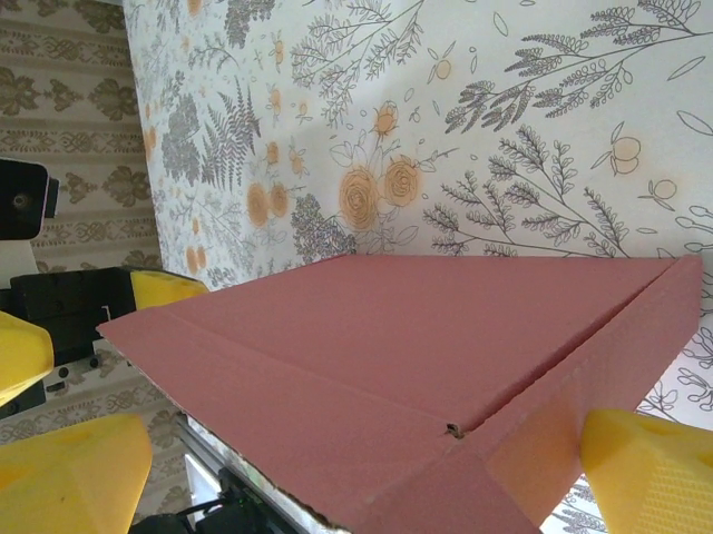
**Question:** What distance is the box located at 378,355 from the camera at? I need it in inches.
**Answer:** 4.3 in

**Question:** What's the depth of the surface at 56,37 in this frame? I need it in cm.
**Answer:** 65.9 cm

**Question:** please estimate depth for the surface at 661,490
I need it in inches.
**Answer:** 2.8 in

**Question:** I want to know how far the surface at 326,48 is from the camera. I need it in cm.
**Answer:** 29.0 cm

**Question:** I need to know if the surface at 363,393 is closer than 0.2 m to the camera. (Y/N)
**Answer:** Y

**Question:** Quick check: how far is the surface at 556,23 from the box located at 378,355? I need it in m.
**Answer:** 0.156 m

